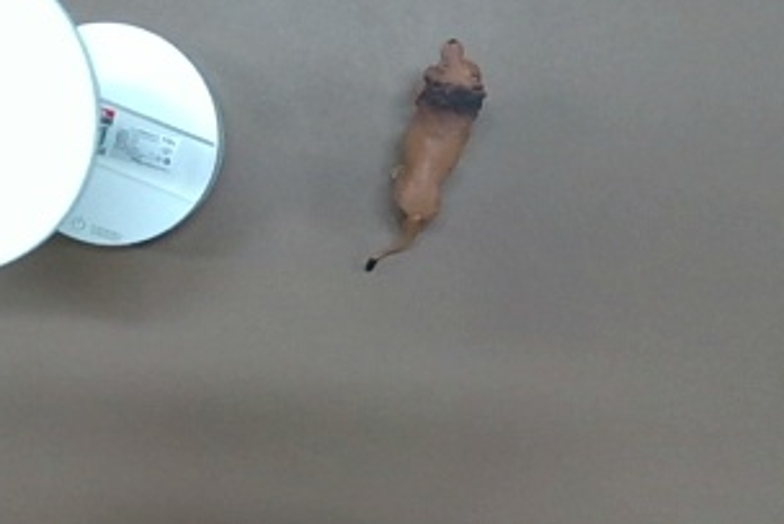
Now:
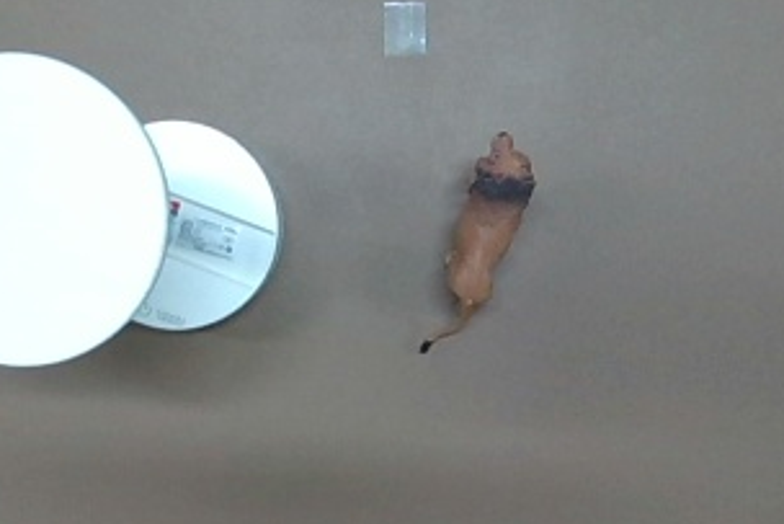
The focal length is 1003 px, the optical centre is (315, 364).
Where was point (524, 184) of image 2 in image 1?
[474, 94]
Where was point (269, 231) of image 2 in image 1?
[209, 142]
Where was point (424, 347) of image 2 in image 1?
[369, 265]
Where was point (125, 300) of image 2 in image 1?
[54, 206]
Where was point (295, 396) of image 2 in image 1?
[236, 315]
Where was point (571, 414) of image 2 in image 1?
[517, 334]
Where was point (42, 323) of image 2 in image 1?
out of view
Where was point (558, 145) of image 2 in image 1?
[509, 56]
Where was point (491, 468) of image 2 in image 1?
[436, 389]
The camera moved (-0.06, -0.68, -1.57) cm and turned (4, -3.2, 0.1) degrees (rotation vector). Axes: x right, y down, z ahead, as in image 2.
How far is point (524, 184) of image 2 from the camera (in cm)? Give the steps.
In image 1: (474, 94)
Lens distortion: small
Without the rotation = (474, 94) rotated by (-4, 3.2, -0.1) degrees = (529, 165)
Shift in y = 165 - 184 = -19 px
Pixels from centre = 165 - 364 = -199 px
Depth = (focal length · move down - pixels from centre · move ahead) / shift = (1003 · (-0.68) - (-199) · (-1.57)) / (-19) = (-682.04 - 312.43) / (-19) = -994.47 / (-19) = 52.3 cm
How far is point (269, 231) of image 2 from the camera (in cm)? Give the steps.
In image 1: (209, 142)
Lens distortion: small
Without the rotation = (209, 142) rotated by (-4, 3.2, -0.1) degrees = (266, 215)
Shift in y = 215 - 231 = -16 px
Pixels from centre = 215 - 364 = -149 px
Depth = (focal length · move down - pixels from centre · move ahead) / shift = (1003 · (-0.68) - (-149) · (-1.57)) / (-16) = (-682.04 - 233.93) / (-16) = -915.97 / (-16) = 57.2 cm
